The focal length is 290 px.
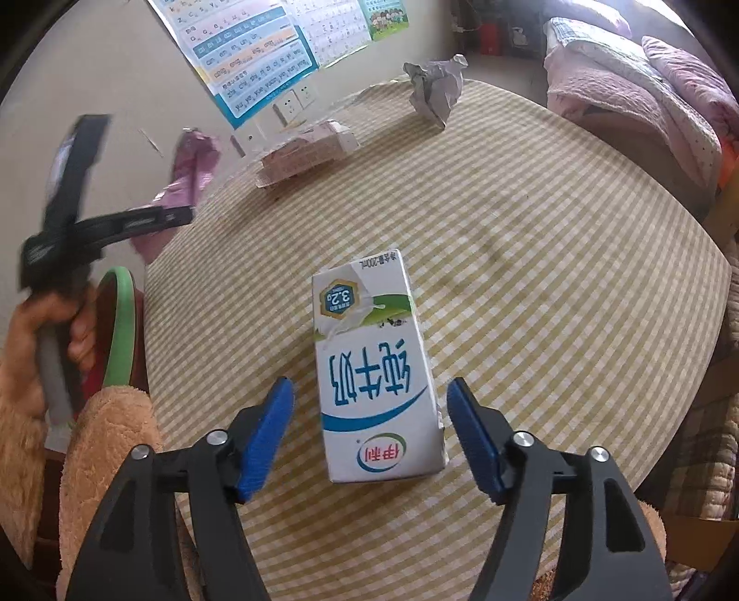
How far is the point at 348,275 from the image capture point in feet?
0.46

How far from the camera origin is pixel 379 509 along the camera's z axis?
0.420 ft

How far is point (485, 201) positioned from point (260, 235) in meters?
0.20

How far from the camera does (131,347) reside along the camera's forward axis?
8.95 inches

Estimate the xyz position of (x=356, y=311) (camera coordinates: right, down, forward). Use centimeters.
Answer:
(-0.7, 0.0, 13.0)

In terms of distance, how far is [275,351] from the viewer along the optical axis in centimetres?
18.8

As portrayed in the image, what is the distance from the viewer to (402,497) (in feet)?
0.42

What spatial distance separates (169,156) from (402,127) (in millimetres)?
573

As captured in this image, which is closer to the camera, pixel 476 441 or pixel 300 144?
pixel 476 441

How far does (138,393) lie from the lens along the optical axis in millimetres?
196

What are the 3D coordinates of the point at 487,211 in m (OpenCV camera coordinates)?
(0.086, -0.074, 0.189)

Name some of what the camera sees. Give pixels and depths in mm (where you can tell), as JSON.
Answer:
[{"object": "milk carton", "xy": [374, 370], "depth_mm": 117}, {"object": "table", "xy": [554, 278], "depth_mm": 155}, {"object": "fuzzy tan sleeve", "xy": [106, 444]}]

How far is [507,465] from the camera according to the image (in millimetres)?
65

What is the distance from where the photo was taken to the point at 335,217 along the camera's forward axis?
226mm

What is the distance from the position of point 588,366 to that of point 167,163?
795mm

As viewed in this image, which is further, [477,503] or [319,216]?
[319,216]

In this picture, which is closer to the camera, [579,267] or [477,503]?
[477,503]

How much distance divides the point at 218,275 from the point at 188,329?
0.190ft
